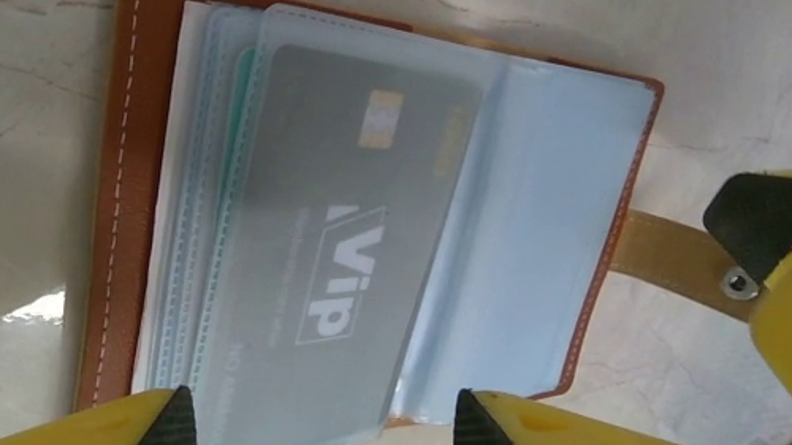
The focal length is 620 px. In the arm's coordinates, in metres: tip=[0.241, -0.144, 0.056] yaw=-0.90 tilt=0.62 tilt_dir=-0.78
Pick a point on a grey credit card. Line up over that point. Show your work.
Grey credit card: at (330, 265)
Where the gripper would land: (229, 326)
Gap right in the image: about 0.023 m
Gap up in the image: about 0.006 m
Image right, in the arm's axes = (cos(yaw), sin(yaw)) = (cos(-0.90), sin(-0.90)) = (0.622, -0.783)
Image up, in the arm's axes = (-sin(yaw), cos(yaw)) = (0.783, 0.622)
Move = gap right * image right + gap up * image up = 0.023 * (0.622, -0.783) + 0.006 * (0.783, 0.622) = (0.019, -0.014) m
Goal = tip + move = (0.241, -0.144) + (0.019, -0.014) = (0.260, -0.158) m
Length of the move = sqrt(0.019^2 + (-0.014)^2) = 0.024 m
Lined up before the move (within 0.02 m)? 0.024 >= 0.02, so no
